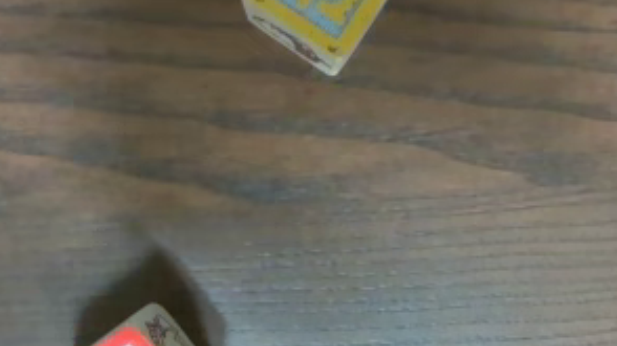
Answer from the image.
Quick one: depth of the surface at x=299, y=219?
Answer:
About 19.9cm
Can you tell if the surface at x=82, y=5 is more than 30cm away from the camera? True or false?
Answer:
False
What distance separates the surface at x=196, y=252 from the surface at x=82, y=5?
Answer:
About 7.4cm
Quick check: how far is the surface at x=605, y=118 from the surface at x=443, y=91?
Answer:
About 5.2cm
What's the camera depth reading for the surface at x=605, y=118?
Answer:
About 20.1cm
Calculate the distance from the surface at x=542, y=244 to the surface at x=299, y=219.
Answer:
About 7.4cm
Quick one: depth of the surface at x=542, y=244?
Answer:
About 20.0cm
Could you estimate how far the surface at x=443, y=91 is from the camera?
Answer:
About 20.0cm
